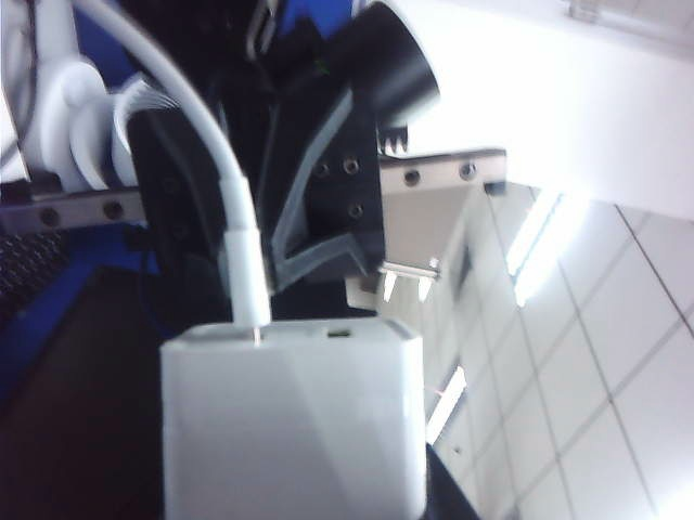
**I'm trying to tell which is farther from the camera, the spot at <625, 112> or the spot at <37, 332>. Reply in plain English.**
It would be the spot at <625, 112>.

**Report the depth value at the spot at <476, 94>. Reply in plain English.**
Around 1.59 metres.

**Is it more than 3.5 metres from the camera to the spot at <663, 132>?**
Nope

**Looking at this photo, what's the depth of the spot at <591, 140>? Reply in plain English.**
Somewhere near 1.67 metres.

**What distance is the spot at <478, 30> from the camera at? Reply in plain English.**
Looks like 1.49 metres.

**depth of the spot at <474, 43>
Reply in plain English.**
1.50 metres from the camera.

